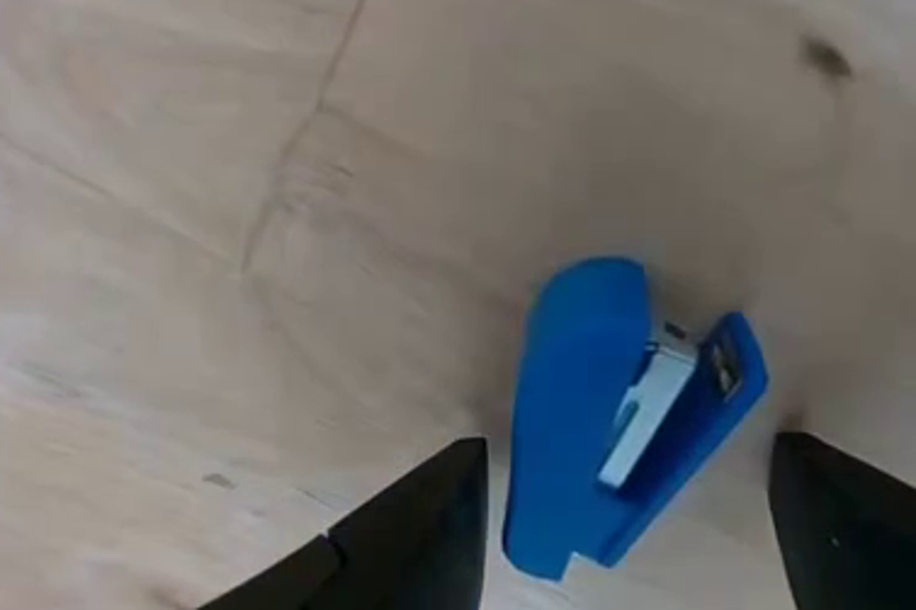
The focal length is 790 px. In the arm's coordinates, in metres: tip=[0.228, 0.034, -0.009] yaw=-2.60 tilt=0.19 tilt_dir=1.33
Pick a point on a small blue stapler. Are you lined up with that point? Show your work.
Small blue stapler: pixel (618, 414)
Where the gripper would land: (629, 464)
Error right in the image ≈ -0.001 m
Error up in the image ≈ 0.017 m
Image right, in the arm's axes = (cos(yaw), sin(yaw)) = (cos(-2.60), sin(-2.60)) = (-0.857, -0.516)
Image up, in the arm's axes = (-sin(yaw), cos(yaw)) = (0.516, -0.857)
Move = error right × image right + error up × image up = -0.001 × (-0.857, -0.516) + 0.017 × (0.516, -0.857) = (0.010, -0.014) m
New position = tip + move = (0.228, 0.034) + (0.010, -0.014) = (0.238, 0.020) m
Distance to move = √(0.010² + (-0.014)²) = 0.017 m
Lined up (within 0.02 m)? 0.017 < 0.02, so yes
